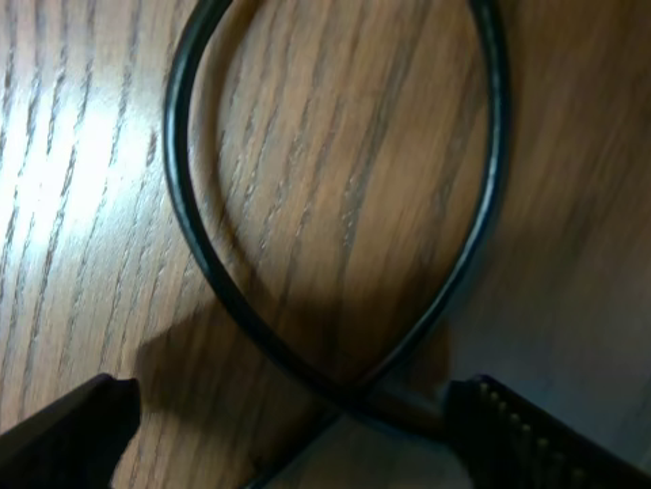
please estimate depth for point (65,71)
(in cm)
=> 8.5 cm or so.
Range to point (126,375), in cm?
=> Maybe 10.2 cm.
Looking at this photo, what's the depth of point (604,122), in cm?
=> Looks like 9.7 cm.
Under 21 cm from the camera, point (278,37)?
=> Yes
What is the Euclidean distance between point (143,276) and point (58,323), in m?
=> They're about 0.023 m apart.
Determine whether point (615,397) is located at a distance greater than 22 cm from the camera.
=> No
